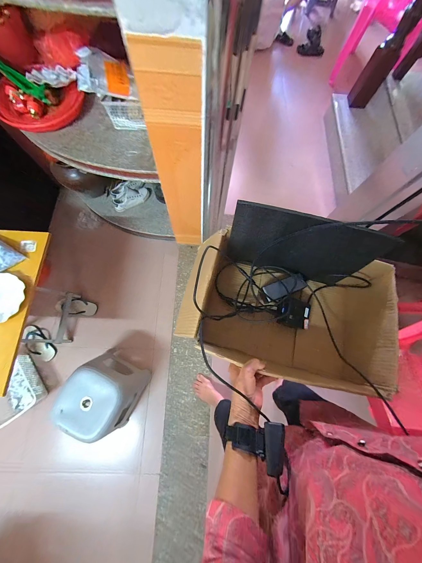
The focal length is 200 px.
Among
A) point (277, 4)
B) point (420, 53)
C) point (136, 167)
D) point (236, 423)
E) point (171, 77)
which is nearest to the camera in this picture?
point (236, 423)

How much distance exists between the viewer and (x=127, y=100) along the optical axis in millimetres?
776

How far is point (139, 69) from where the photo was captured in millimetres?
482

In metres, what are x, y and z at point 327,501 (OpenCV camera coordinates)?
(0.105, 0.198, 0.181)

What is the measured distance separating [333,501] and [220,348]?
399mm

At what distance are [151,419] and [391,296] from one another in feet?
4.48

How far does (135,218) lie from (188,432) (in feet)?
4.34

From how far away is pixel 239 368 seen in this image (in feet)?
1.39

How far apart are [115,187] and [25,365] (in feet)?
3.84

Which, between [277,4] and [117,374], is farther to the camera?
[277,4]

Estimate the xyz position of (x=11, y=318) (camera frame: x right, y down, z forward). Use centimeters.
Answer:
(-70.4, 13.1, 71.3)

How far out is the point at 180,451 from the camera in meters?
1.08

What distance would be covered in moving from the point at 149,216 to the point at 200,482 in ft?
5.21

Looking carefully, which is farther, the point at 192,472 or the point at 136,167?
the point at 192,472

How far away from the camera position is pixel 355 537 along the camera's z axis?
0.512ft

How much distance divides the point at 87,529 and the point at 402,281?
2.40 metres

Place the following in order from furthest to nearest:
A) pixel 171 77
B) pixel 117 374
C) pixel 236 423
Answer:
1. pixel 117 374
2. pixel 171 77
3. pixel 236 423

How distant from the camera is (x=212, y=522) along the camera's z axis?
278 millimetres

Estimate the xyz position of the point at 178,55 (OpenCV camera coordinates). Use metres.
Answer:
(-0.074, -0.512, 0.458)

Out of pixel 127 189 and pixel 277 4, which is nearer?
pixel 127 189

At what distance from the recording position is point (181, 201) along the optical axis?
942mm

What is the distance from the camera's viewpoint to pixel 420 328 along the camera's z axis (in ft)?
2.26

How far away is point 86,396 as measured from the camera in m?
0.85
